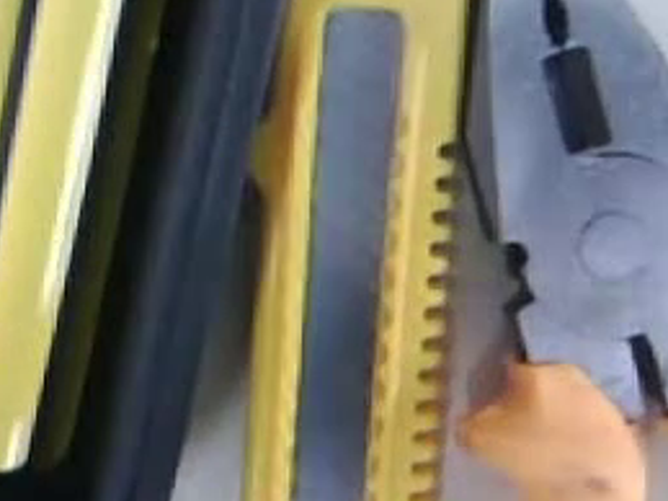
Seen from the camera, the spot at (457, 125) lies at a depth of 15.5 centimeters.
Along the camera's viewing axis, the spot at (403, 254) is 15.5 centimeters out.
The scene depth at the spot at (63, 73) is 13.4 centimeters.
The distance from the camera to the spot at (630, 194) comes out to 15.2 centimeters.
